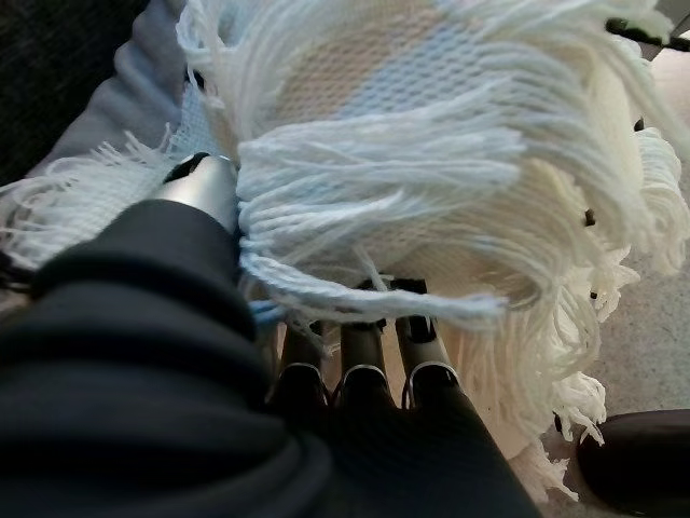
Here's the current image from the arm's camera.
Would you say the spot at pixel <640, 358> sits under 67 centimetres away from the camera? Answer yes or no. yes
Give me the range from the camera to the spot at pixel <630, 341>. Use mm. about 288 millimetres
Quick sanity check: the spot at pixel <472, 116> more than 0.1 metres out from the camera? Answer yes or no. no
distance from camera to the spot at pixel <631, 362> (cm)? about 28.3 centimetres
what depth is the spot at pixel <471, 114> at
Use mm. about 78 millimetres
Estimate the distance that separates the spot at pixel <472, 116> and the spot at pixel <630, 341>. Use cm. about 34.2 centimetres
